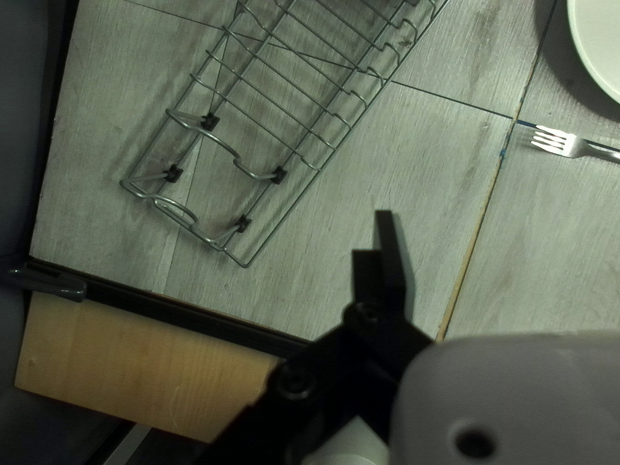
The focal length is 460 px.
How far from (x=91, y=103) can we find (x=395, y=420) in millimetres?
533

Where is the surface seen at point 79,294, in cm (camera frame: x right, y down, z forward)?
(-24.5, 6.6, 51.3)

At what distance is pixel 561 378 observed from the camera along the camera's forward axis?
0.230 feet

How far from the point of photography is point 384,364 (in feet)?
0.31

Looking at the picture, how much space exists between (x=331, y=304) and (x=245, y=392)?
0.15 m

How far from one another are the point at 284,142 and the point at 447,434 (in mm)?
450

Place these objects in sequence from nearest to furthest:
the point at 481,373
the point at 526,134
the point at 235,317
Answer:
the point at 481,373, the point at 526,134, the point at 235,317

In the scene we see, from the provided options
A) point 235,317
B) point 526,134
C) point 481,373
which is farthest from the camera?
point 235,317

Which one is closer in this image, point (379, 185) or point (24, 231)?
point (379, 185)

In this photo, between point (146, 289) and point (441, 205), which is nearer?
point (441, 205)

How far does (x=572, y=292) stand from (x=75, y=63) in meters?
0.59

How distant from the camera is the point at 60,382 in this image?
56.8cm

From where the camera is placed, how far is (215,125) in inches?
19.84

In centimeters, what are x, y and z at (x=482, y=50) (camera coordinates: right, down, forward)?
(17.7, -18.7, 46.4)

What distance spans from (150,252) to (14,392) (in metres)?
0.25

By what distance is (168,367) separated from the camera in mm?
550

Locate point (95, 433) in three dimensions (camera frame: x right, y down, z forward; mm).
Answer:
(-332, 313, 744)

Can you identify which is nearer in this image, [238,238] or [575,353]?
[575,353]

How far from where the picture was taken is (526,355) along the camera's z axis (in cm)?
7.4

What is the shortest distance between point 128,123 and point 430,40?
330 millimetres

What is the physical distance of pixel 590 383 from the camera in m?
0.07

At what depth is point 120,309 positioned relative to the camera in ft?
1.79

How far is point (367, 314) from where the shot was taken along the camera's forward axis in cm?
10.5
